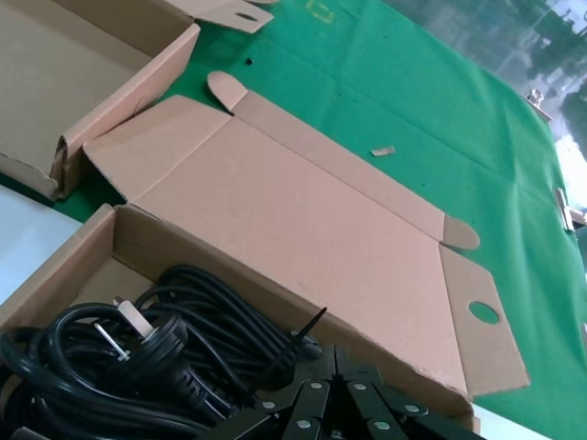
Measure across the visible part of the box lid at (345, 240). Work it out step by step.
Actual size ≈ 32.4 cm
Edges: (139, 115), (515, 343)
Apparent size = √((515 − 139)² + (343 − 115)²) = 440 px
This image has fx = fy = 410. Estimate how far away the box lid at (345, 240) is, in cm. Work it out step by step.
Distance from the camera = focal length × actual size ÷ apparent size = 410 × 32.4 ÷ 440 = 30.2 cm
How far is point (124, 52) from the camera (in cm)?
36.2
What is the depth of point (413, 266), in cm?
33.9
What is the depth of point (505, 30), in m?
3.608
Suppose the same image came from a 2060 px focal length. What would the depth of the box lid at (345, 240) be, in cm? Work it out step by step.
Distance from the camera = focal length × actual size ÷ apparent size = 2060 × 32.4 ÷ 440 = 151.7 cm
